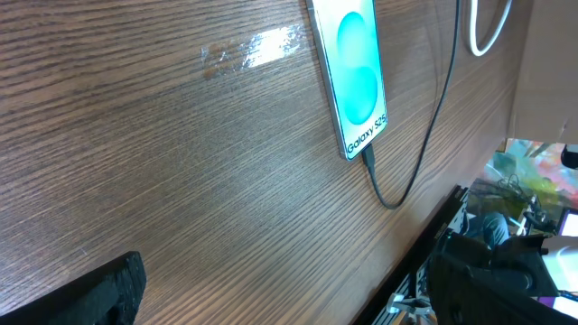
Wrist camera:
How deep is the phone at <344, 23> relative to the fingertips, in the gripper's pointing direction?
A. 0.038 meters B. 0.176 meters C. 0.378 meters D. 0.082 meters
B. 0.176 meters
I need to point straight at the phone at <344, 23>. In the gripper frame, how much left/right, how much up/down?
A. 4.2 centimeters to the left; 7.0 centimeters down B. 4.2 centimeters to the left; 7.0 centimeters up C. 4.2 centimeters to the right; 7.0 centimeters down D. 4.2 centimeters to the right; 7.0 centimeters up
D. 4.2 centimeters to the right; 7.0 centimeters up
